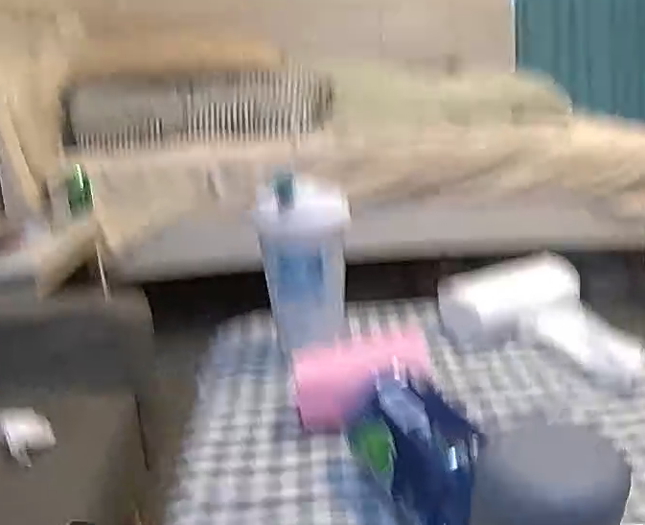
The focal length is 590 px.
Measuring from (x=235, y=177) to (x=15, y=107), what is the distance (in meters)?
0.719

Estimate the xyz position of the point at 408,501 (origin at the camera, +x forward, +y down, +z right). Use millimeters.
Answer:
(303, 130, 47)

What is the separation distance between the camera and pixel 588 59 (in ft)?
10.239

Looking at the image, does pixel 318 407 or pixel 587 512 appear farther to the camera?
pixel 318 407

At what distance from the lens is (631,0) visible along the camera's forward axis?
3.008 metres

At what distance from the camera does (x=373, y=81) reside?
2.234 metres

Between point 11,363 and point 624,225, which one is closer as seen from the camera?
point 11,363

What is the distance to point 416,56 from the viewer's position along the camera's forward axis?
308.4 centimetres

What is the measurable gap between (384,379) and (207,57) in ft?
5.652

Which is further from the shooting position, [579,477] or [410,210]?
[410,210]

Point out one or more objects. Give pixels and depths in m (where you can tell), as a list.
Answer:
- pink box (354, 381)
- dark blue packet (426, 463): 0.298 m
- clear bottle (301, 271)
- white roll (513, 292): 0.569 m

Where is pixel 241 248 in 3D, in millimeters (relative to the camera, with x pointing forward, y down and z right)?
(1728, -45, -239)

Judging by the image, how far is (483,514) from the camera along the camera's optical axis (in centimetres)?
22.6

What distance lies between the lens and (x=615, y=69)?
3135mm

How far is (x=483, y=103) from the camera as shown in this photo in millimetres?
2167

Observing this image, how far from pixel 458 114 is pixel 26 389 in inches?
69.66

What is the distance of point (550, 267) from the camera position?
1.983ft

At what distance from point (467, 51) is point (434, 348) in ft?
9.591
